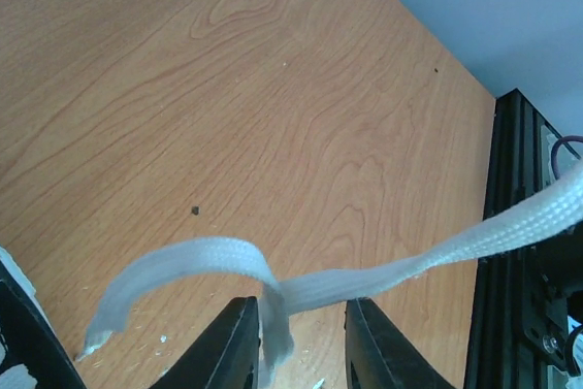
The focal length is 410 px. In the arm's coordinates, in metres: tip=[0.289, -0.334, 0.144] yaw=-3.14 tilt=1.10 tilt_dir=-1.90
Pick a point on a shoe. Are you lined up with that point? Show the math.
Shoe: at (28, 381)
Spot straight below the gripper: (152, 378)
Offset right in the picture ≈ -0.051 m
Offset up in the picture ≈ -0.009 m
Picture right, in the arm's axes = (cos(yaw), sin(yaw)) = (cos(-3.14), sin(-3.14)) = (-1.000, -0.002)
Picture up, in the arm's axes = (-sin(yaw), cos(yaw)) = (0.002, -1.000)
Move = offset right × picture right + offset up × picture up = -0.051 × (-1.000, -0.002) + (-0.009) × (0.002, -1.000) = (0.051, 0.009) m
Target = tip + move = (0.289, -0.334) + (0.051, 0.009) = (0.340, -0.325) m
Length of the move = √(0.051² + 0.009²) = 0.052 m
Lined up (within 0.02 m)? 0.052 ≥ 0.02, so no
